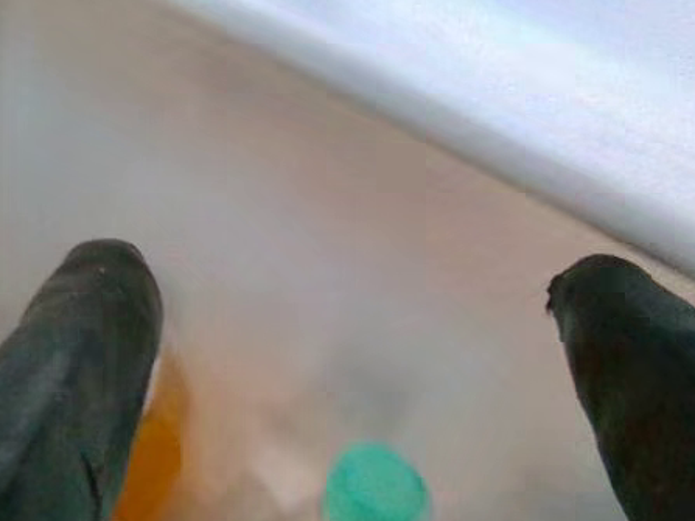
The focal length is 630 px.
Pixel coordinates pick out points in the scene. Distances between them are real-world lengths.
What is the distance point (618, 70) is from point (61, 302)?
113 mm

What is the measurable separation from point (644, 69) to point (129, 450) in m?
0.117

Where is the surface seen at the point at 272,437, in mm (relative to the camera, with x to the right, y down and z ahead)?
(-26, 62, 220)

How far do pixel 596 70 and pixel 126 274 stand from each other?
0.101 m

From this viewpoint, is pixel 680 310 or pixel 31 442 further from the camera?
pixel 680 310

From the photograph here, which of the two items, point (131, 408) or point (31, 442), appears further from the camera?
point (131, 408)

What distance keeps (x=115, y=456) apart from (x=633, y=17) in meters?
0.124

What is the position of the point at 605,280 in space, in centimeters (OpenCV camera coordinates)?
(3.7, 0.3, 9.2)

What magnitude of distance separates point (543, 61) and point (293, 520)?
0.533 feet

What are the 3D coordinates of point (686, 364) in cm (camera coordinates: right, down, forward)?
(3.7, 1.2, 7.0)

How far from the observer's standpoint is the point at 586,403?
0.303ft

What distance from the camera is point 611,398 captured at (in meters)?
0.085

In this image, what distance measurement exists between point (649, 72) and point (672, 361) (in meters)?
0.077

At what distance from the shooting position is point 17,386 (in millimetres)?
60

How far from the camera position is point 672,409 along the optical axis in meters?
0.071

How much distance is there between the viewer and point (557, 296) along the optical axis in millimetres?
102

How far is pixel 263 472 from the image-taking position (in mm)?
224

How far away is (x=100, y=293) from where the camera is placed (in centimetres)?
7.8

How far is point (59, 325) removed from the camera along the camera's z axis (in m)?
0.069

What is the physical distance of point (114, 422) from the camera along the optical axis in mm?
72
